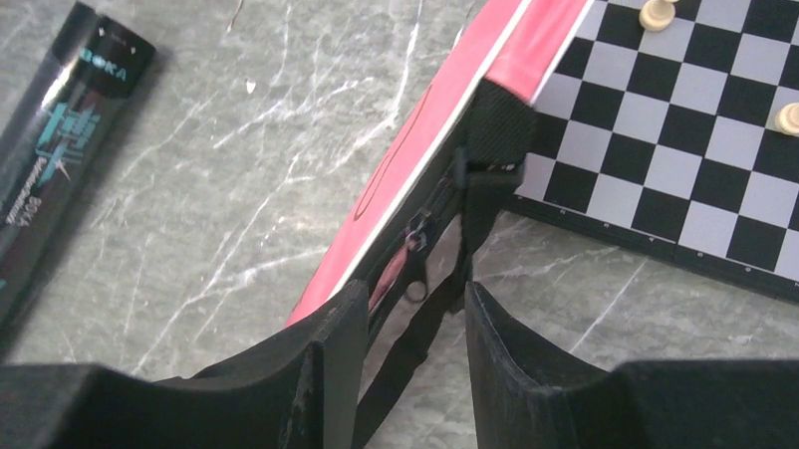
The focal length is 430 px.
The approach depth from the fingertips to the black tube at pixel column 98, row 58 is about 283 millimetres.
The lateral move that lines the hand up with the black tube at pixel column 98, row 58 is 291 millimetres left.
